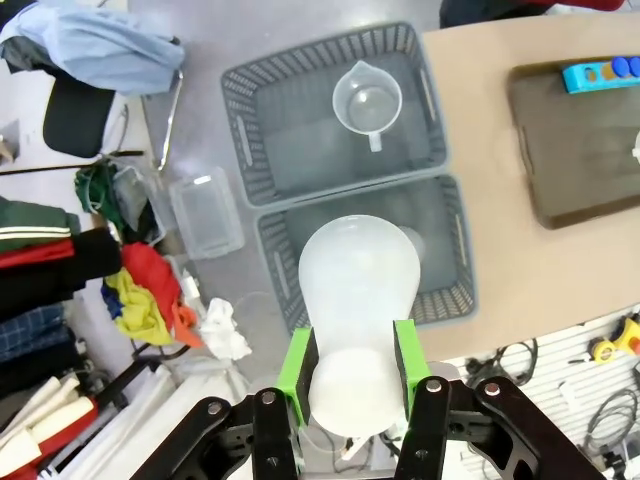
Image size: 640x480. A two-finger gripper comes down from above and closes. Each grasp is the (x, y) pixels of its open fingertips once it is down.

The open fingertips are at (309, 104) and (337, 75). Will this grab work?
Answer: No

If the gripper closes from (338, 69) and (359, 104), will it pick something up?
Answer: Yes

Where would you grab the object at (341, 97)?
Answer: [[332, 79], [367, 93]]

